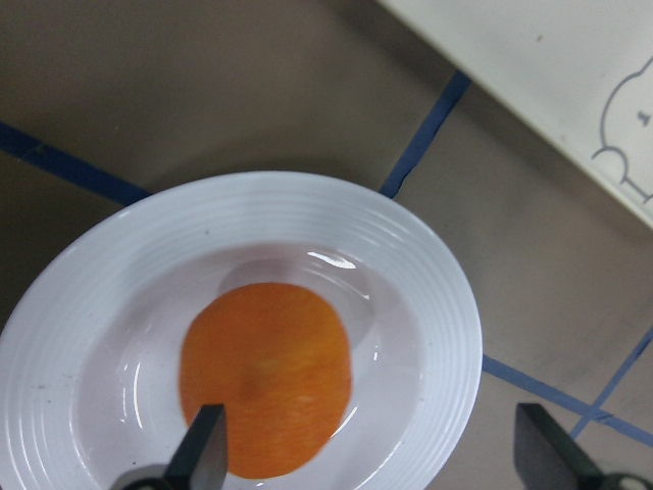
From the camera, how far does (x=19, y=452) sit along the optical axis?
0.671 ft

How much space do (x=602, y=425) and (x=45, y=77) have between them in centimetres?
44.2

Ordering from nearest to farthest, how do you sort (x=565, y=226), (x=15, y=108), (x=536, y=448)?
(x=536, y=448) → (x=15, y=108) → (x=565, y=226)

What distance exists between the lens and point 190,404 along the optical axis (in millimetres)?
200

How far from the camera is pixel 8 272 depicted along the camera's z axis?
0.687 ft

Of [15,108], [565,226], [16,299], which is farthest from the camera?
[565,226]

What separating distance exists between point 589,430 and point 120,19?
16.66 inches

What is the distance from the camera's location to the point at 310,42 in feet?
0.717

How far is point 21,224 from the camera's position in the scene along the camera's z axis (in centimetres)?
20.5

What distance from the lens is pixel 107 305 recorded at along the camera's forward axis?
0.655ft

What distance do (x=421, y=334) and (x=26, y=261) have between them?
7.78 inches

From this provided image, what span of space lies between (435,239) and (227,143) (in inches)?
4.37

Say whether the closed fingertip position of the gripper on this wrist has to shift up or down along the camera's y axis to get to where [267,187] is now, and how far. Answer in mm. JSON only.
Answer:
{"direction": "up", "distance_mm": 83}

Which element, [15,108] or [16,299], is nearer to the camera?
[15,108]

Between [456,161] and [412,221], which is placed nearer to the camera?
[412,221]

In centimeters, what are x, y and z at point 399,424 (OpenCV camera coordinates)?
(4.1, 10.7, 28.1)

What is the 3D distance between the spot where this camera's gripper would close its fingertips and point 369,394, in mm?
119

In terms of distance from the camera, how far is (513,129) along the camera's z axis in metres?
0.266

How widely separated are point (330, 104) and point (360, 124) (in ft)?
0.063

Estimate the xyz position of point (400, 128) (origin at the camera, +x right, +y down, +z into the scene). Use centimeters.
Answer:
(3.6, -6.1, 24.7)

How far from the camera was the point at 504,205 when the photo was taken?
0.282m

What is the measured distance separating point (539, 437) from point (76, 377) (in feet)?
0.613

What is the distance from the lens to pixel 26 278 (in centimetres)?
21.2

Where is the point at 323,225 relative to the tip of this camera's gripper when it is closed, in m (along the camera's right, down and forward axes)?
(-0.015, -0.067, 0.058)

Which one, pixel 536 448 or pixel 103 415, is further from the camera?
pixel 103 415

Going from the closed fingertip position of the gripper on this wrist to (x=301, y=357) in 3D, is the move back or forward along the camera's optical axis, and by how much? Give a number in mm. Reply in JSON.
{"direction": "forward", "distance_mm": 49}

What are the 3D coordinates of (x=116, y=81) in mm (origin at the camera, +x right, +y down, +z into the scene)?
(-91, -69, 200)
